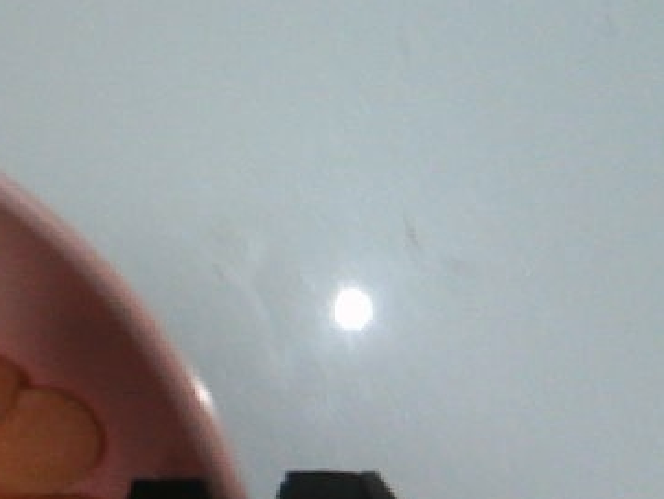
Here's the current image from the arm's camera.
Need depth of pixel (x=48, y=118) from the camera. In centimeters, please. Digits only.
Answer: 38.6
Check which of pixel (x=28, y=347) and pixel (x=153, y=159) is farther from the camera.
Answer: pixel (x=153, y=159)
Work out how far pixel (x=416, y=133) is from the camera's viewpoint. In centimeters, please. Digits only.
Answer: 37.8
